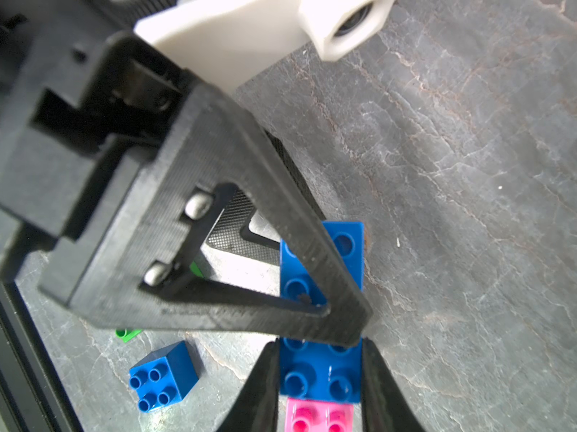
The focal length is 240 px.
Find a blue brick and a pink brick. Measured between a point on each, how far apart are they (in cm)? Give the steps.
Blue brick: at (321, 373), depth ≈ 8.9 cm
Pink brick: at (319, 415), depth ≈ 9.4 cm
Offset across the image ≈ 1.8 cm
Depth offset = 9.4 - 8.9 = 0.5 cm
Total distance = √(offset across the image² + depth offset²) = √(1.8² + 0.5²) = 1.9 cm
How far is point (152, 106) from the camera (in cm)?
6.7
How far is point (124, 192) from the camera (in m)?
0.057
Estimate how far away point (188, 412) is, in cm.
19.0
